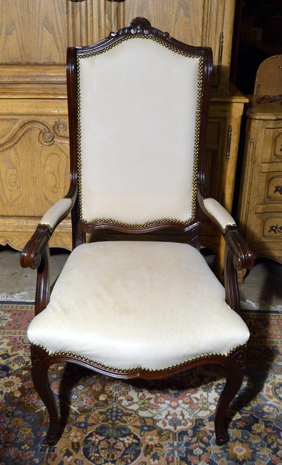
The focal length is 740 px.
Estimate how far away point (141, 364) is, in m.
1.900
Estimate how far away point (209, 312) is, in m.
1.937
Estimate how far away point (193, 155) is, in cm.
224.0
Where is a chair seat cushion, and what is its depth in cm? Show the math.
Position in the image: (137, 306)
Edge pixels: (48, 304), (240, 317)
Apparent size = √((240 − 48)² + (317 − 304)²) = 192 px
Actual size ≈ 50.5 cm
Depth = focal length × actual size ÷ apparent size = 740 × 50.5 ÷ 192 = 194.6 cm
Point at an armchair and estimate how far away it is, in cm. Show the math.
Position in the image: (138, 196)
Edge pixels: (138, 17), (138, 375)
Apparent size = 375 − 17 = 358 px
Actual size ≈ 103.6 cm
Depth = focal length × actual size ÷ apparent size = 740 × 103.6 ÷ 358 = 214.1 cm
